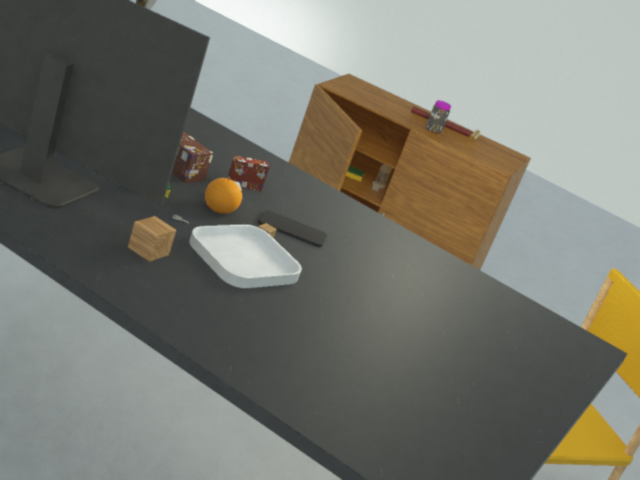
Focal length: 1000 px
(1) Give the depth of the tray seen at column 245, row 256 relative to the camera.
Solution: About 7.0 ft.
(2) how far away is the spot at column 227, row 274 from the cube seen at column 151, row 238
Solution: About 0.6 ft.
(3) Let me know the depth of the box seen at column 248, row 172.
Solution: About 8.0 ft.
